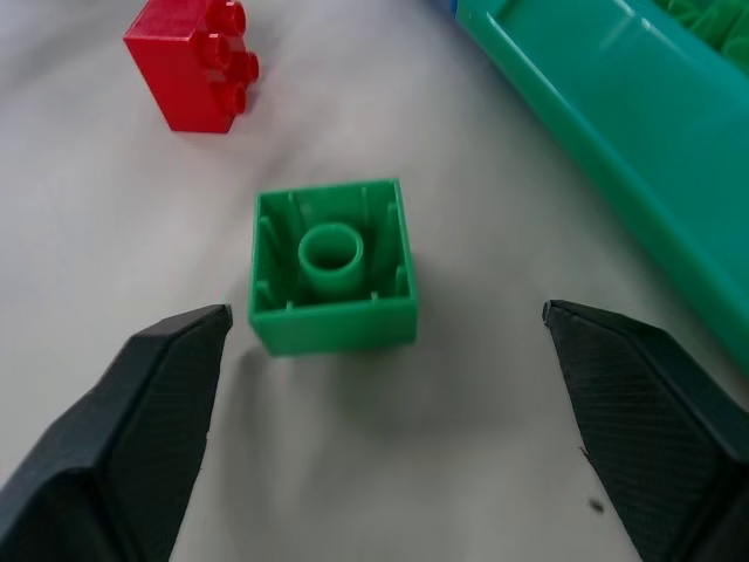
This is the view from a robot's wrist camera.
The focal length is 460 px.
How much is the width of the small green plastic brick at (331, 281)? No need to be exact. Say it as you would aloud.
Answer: thirty-three millimetres
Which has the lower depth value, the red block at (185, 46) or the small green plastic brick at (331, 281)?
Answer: the small green plastic brick
